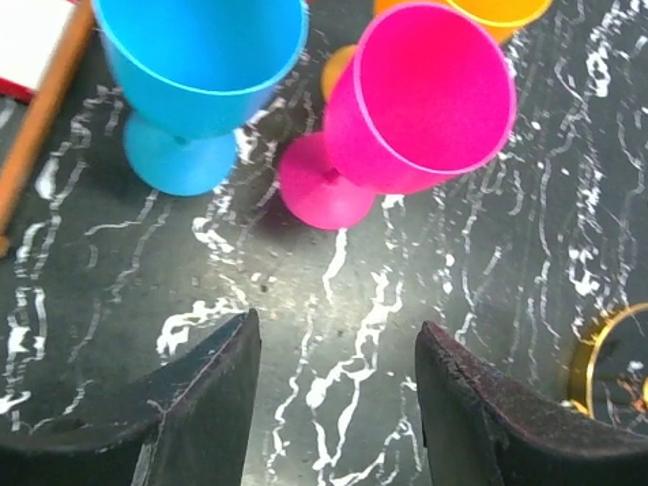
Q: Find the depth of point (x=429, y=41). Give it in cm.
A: Estimated at 26.8 centimeters.
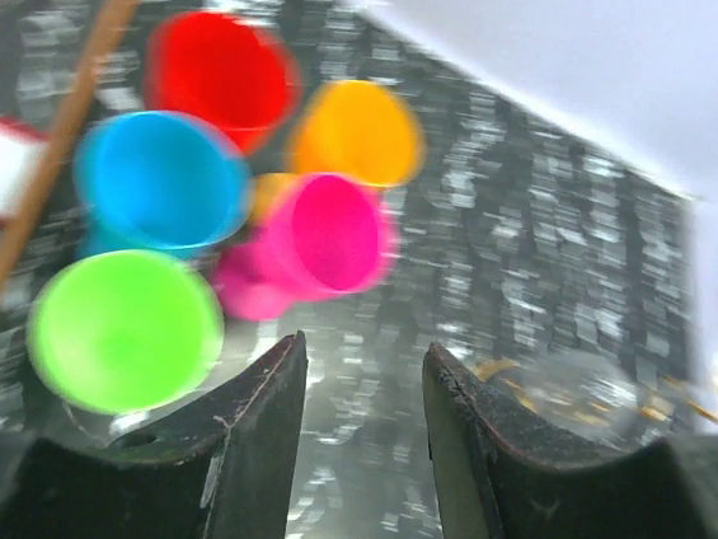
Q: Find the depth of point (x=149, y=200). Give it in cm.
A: Estimated at 35.6 centimeters.
